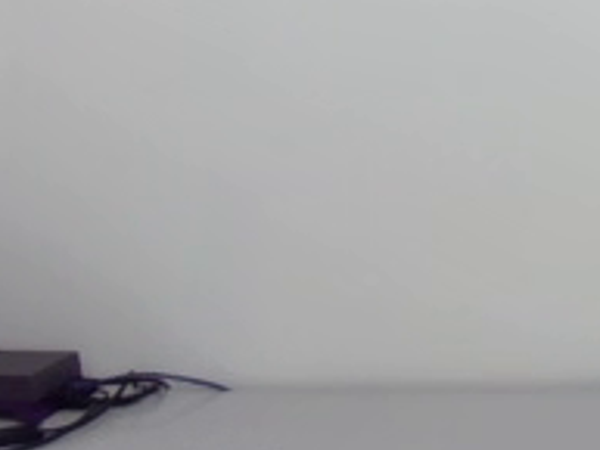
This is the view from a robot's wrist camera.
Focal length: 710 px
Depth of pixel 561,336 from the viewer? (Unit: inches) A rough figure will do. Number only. 29
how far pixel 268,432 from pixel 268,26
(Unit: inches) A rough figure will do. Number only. 18
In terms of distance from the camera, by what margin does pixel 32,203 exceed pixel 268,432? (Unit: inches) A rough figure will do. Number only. 9
